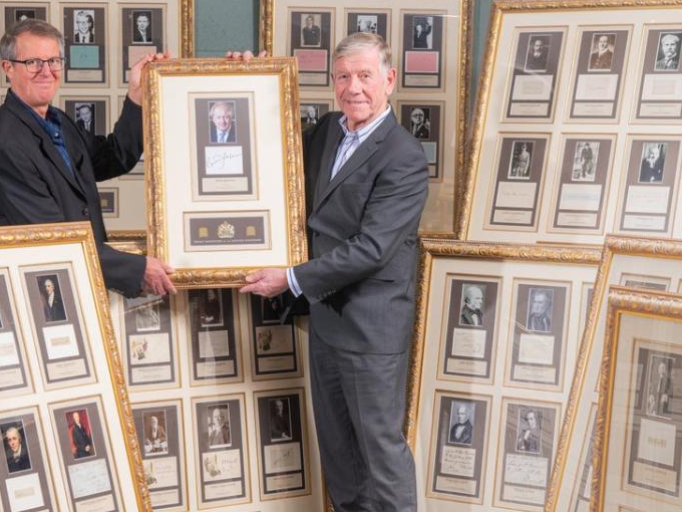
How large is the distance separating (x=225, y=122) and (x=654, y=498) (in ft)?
6.02

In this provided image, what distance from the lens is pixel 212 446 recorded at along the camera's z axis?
3.43m

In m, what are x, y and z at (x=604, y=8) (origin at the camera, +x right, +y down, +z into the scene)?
(0.94, -0.88, 3.58)

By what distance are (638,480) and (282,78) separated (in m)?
1.81

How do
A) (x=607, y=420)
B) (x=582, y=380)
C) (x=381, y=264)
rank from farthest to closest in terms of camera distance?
1. (x=381, y=264)
2. (x=582, y=380)
3. (x=607, y=420)

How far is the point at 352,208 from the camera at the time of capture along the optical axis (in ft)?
10.7

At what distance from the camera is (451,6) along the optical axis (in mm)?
4029

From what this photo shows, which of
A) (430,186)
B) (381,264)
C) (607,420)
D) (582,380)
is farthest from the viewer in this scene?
(430,186)

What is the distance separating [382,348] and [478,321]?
1.49 ft

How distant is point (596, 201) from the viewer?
352cm

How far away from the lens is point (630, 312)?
2.26 metres

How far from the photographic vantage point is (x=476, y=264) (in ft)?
11.7

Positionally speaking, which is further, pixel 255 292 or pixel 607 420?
pixel 255 292

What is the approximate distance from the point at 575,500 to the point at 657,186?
4.07ft

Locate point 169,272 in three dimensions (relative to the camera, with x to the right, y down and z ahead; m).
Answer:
(-0.56, 0.05, 3.20)

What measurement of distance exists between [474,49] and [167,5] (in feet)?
4.14

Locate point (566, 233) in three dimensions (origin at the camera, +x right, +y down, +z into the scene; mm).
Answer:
(795, -80, 3529)

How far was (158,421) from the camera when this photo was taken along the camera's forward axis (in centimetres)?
336

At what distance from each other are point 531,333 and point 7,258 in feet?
5.88

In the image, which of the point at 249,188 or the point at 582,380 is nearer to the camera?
the point at 582,380

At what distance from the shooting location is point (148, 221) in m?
3.22

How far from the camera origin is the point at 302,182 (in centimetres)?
335

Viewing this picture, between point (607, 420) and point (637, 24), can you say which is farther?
point (637, 24)
